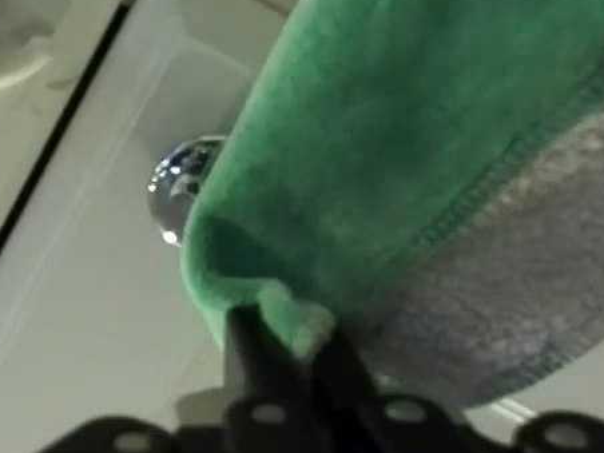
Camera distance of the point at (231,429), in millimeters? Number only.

123

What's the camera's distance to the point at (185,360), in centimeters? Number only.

28.1

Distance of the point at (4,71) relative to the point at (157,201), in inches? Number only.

2.1

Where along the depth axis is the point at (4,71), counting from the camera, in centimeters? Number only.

23.8

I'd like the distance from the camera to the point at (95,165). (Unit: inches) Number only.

10.2

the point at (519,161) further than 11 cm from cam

yes

